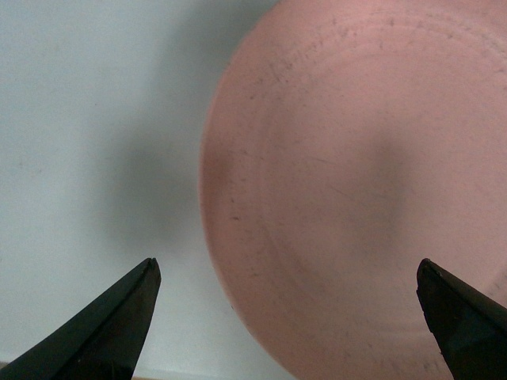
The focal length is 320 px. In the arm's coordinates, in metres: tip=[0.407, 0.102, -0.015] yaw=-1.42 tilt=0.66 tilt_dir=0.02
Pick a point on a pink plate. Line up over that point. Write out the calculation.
Pink plate: pixel (354, 157)
Going straight down, the gripper lands at: (257, 252)
Offset right in the image: about 0.053 m
Offset up in the image: about 0.052 m
Image right, in the arm's axes = (cos(yaw), sin(yaw)) = (cos(-1.42), sin(-1.42)) = (0.150, -0.989)
Image up, in the arm's axes = (-sin(yaw), cos(yaw)) = (0.989, 0.150)
Move = offset right * image right + offset up * image up = 0.053 * (0.150, -0.989) + 0.052 * (0.989, 0.150) = (0.059, -0.045) m
Target = tip + move = (0.407, 0.102) + (0.059, -0.045) = (0.466, 0.057) m
Distance to move = sqrt(0.059^2 + (-0.045)^2) = 0.074 m
Lined up before the move (within 0.02 m)? 0.074 >= 0.02, so no
